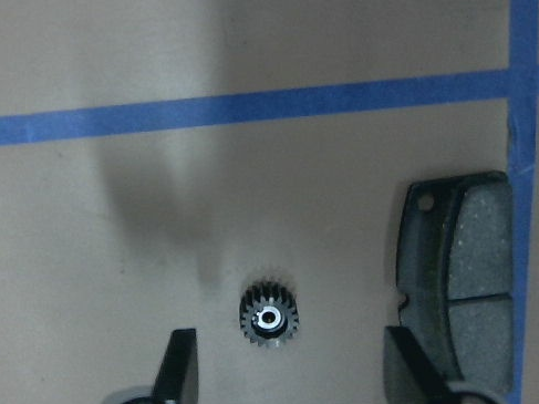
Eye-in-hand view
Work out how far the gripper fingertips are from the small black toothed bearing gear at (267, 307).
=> It measures 3.5 centimetres.
